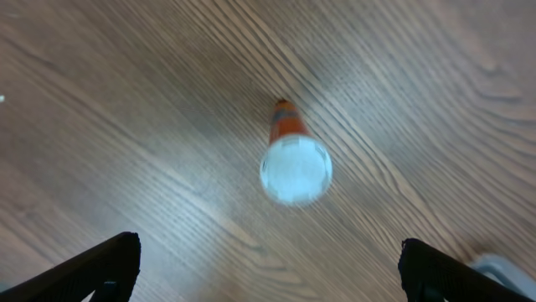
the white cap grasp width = 1.3 in
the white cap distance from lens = 4.9 in
